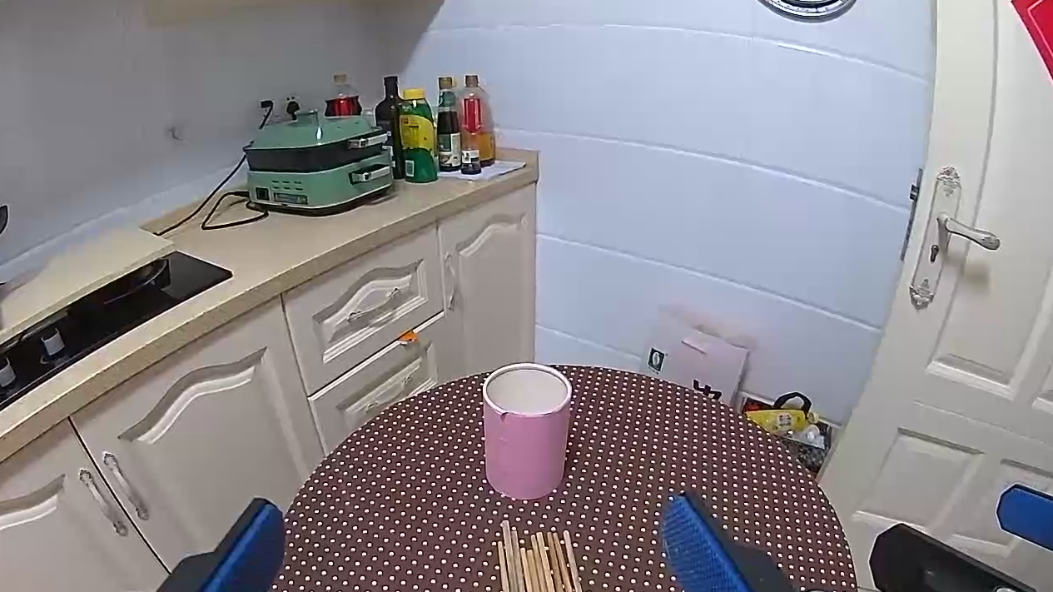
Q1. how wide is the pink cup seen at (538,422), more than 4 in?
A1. nope

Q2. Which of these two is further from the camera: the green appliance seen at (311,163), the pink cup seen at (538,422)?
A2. the green appliance

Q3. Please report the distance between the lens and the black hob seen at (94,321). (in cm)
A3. 67.7 cm

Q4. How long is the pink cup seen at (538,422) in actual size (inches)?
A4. 5.2 in

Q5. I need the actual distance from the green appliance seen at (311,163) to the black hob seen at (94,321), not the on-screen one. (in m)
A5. 0.521 m

